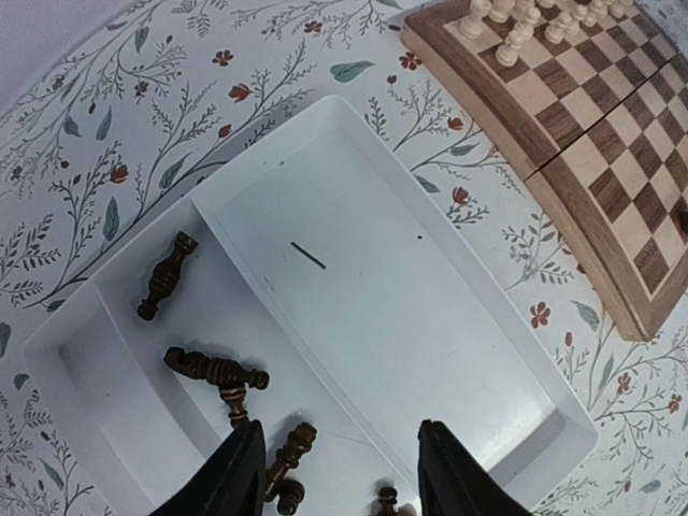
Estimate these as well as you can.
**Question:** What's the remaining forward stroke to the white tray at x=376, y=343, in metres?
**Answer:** ~0.102 metres

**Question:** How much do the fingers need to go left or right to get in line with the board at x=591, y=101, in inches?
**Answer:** 7.3 inches right

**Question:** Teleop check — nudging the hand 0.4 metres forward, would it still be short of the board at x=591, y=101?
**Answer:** No

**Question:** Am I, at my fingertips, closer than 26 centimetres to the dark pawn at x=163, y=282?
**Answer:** Yes

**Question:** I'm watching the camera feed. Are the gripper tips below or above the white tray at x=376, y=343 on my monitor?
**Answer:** Below

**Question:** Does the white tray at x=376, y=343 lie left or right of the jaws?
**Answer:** Right

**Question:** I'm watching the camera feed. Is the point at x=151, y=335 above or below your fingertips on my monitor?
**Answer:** Above

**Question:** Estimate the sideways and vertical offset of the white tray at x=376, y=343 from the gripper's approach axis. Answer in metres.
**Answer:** 0.020 metres right and 0.049 metres down

